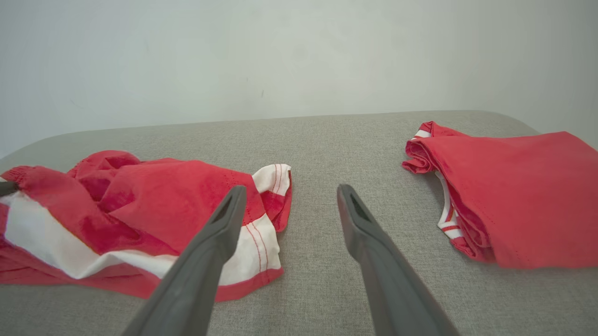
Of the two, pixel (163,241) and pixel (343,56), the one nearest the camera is pixel (163,241).
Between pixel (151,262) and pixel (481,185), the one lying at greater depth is pixel (481,185).
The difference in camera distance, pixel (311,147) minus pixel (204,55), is -22.9 cm.
